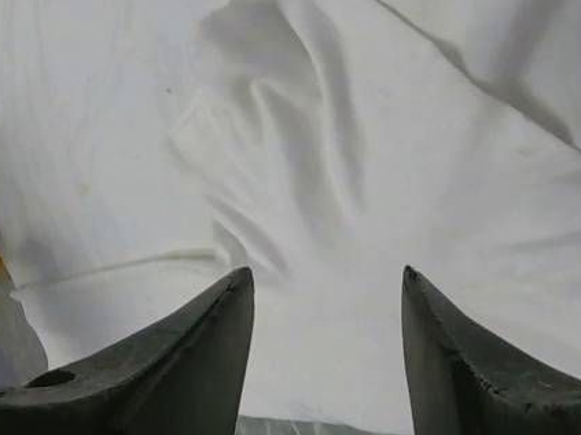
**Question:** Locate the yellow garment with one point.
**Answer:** not in view

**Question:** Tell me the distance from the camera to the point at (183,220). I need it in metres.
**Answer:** 0.363

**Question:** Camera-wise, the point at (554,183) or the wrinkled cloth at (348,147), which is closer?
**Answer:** point at (554,183)

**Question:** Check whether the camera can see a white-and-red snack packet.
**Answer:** no

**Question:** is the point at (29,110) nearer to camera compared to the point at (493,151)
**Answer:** no

